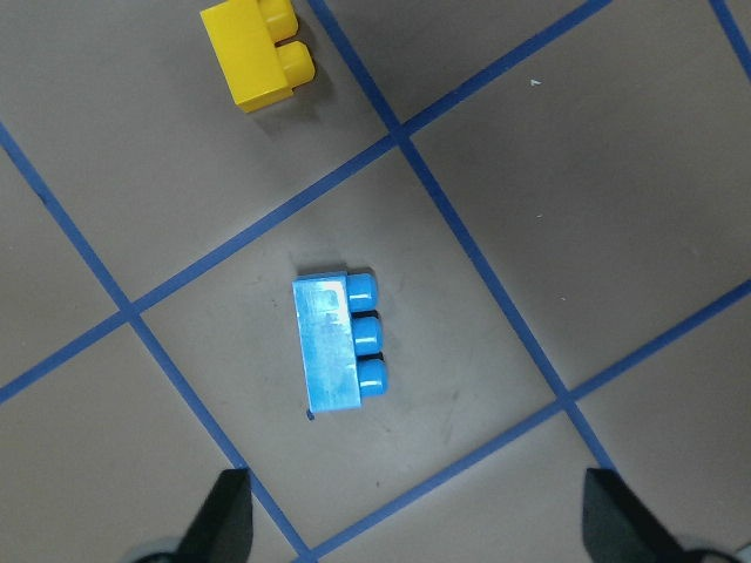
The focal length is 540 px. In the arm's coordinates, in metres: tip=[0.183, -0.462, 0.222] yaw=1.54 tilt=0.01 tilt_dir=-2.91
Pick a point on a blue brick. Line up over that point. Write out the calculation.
Blue brick: pixel (339, 359)
Spot straight below the gripper: (398, 326)
Error right in the image ≈ -0.043 m
Error up in the image ≈ -0.016 m
Image right, in the arm's axes = (cos(yaw), sin(yaw)) = (cos(1.54), sin(1.54)) = (0.031, 1.000)
Image up, in the arm's axes = (-sin(yaw), cos(yaw)) = (-1.000, 0.031)
Move = error right × image right + error up × image up = -0.043 × (0.031, 1.000) + (-0.016) × (-1.000, 0.031) = (0.015, -0.043) m
Goal = tip + move = (0.183, -0.462) + (0.015, -0.043) = (0.198, -0.505) m
Length of the move = √(0.015² + (-0.043)²) = 0.046 m
Lined up before moving (within 0.02 m)? 0.046 ≥ 0.02, so no
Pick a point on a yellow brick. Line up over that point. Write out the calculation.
Yellow brick: pixel (254, 53)
Spot straight below the gripper: (398, 326)
Error right in the image ≈ -0.091 m
Error up in the image ≈ 0.189 m
Image right, in the arm's axes = (cos(yaw), sin(yaw)) = (cos(1.54), sin(1.54)) = (0.031, 1.000)
Image up, in the arm's axes = (-sin(yaw), cos(yaw)) = (-1.000, 0.031)
Move = error right × image right + error up × image up = -0.091 × (0.031, 1.000) + 0.189 × (-1.000, 0.031) = (-0.192, -0.085) m
Goal = tip + move = (0.183, -0.462) + (-0.192, -0.085) = (-0.009, -0.547) m
Length of the move = √((-0.192)² + (-0.085)²) = 0.210 m
Lined up before moving (within 0.02 m)? 0.210 ≥ 0.02, so no
